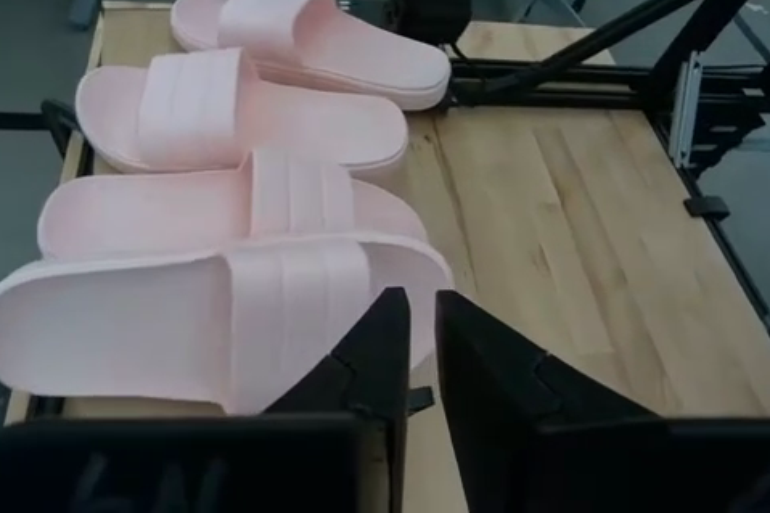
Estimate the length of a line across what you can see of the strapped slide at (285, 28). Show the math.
Actual size ≈ 25.4 cm
Edge pixels: (174, 5), (449, 64)
Size in pixels = sqrt((449 - 174)^2 + (64 - 5)^2) = 281 px
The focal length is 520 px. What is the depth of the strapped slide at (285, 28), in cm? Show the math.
Distance = focal length * actual size / size in pixels = 520 * 25.4 / 281 = 47.0 cm
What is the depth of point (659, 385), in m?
0.527
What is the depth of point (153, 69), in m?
0.391
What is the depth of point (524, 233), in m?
0.606
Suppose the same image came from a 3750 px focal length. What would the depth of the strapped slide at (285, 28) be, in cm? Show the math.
Distance = focal length * actual size / size in pixels = 3750 * 25.4 / 281 = 339.0 cm
